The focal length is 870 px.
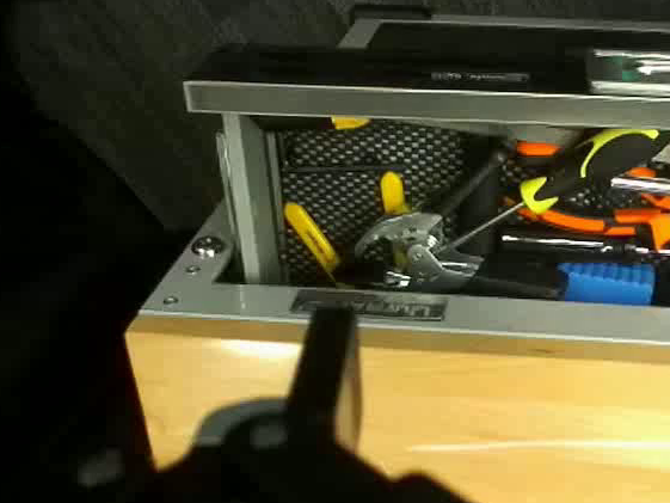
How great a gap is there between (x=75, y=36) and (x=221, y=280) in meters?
1.010

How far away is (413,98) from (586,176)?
0.110 m

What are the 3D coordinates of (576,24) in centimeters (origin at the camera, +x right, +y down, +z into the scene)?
(33.4, -31.5, 119.1)

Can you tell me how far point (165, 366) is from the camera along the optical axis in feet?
1.817

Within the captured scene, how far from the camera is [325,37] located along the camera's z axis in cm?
136.7

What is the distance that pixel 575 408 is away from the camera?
19.32 inches

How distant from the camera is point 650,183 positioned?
506 mm

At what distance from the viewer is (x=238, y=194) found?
57.3 centimetres

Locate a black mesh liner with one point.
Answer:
(374, 143)

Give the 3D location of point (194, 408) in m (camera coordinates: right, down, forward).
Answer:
(-0.087, 0.099, 0.563)

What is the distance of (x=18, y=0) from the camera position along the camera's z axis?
147.4 cm

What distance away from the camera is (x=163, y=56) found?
1.455m

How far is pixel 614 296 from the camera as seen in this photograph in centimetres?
53.7

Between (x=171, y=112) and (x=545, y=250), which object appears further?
(x=171, y=112)

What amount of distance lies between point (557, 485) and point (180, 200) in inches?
45.30

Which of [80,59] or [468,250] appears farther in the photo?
[80,59]

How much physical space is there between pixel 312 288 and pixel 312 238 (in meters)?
0.056
